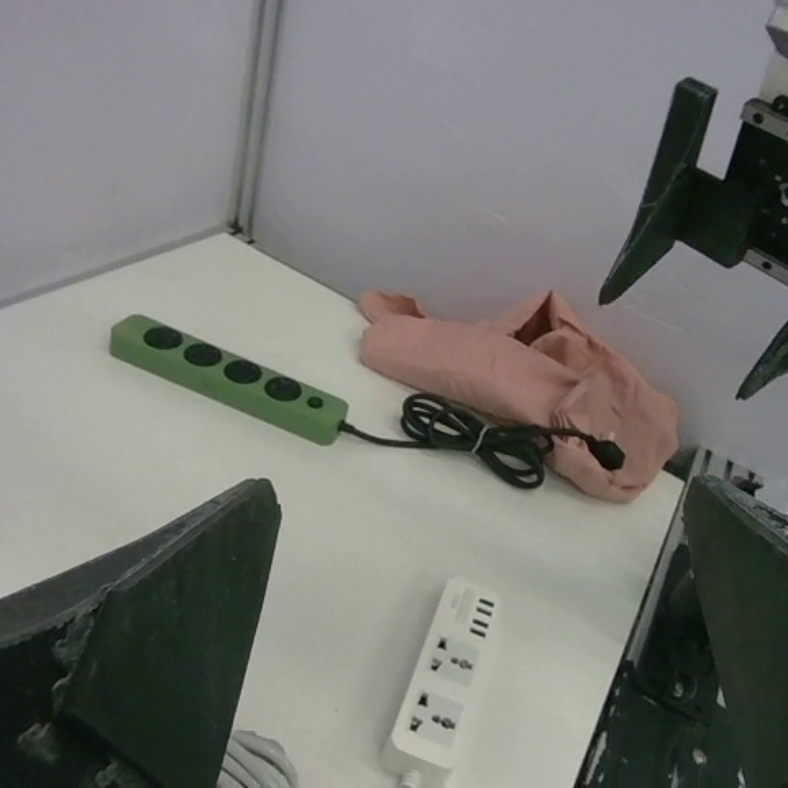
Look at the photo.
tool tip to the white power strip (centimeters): 40.2
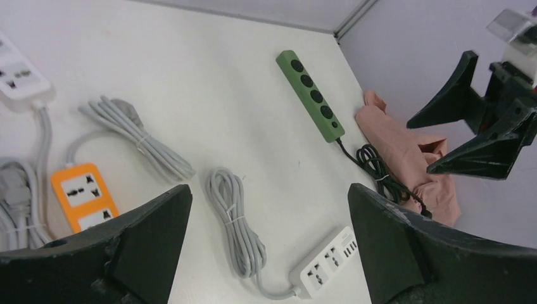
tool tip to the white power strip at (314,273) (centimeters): 35.3
